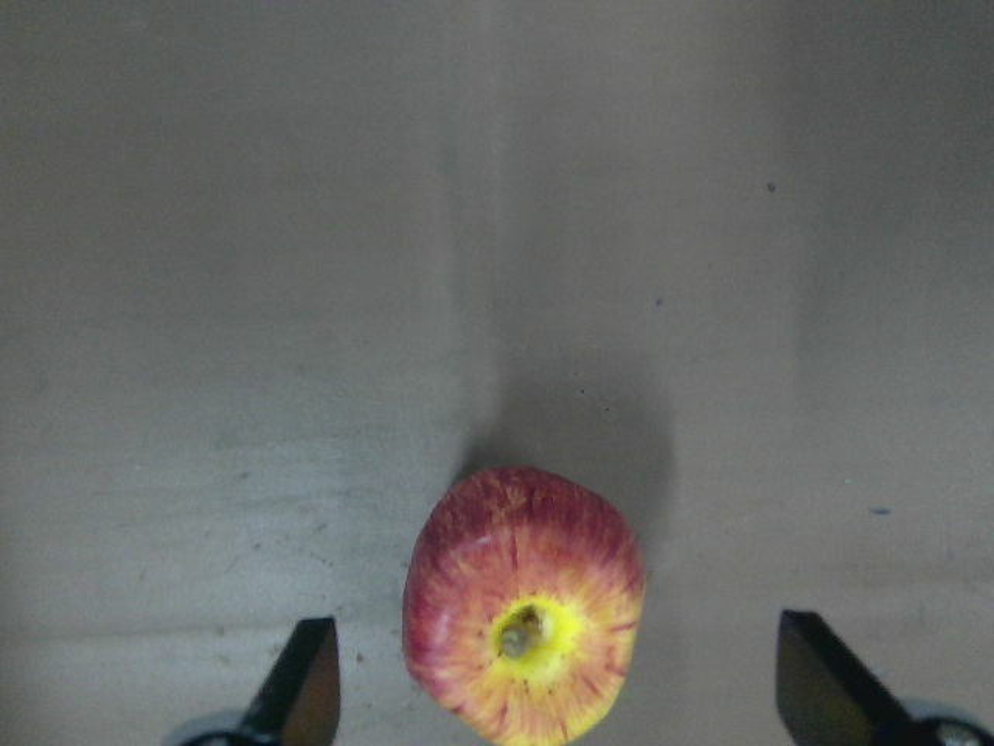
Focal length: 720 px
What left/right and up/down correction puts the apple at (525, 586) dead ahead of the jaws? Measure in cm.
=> The horizontal and vertical correction to target the apple at (525, 586) is 0.6 centimetres to the left and 0.6 centimetres up.
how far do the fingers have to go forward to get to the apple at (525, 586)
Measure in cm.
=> Along where the gripper points, the separation between its tips and the apple at (525, 586) is 1.4 centimetres.
